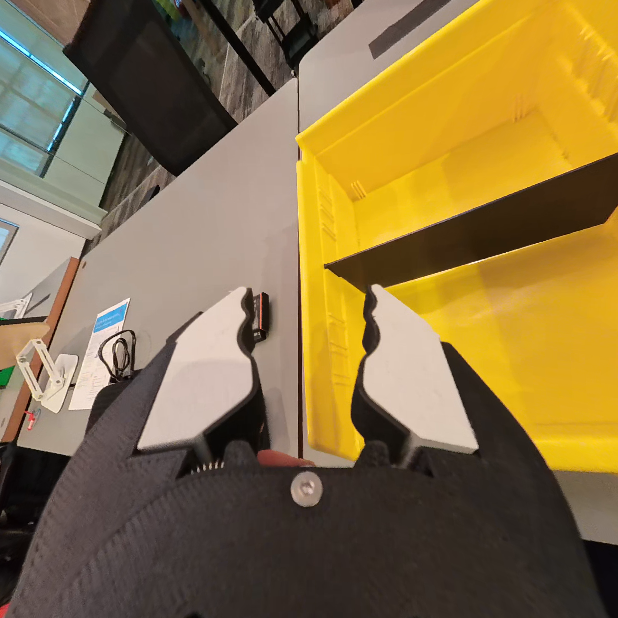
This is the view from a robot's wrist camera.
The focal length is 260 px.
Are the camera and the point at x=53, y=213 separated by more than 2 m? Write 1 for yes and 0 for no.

1

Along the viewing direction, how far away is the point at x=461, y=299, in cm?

Around 22.3 cm.

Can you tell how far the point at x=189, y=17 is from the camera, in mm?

The camera is 4330 mm from the point at x=189, y=17.

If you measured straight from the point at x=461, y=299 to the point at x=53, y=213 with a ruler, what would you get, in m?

It's about 5.301 m.

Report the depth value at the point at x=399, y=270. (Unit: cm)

About 23.3 cm.

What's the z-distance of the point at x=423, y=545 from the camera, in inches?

Maybe 1.7 in.

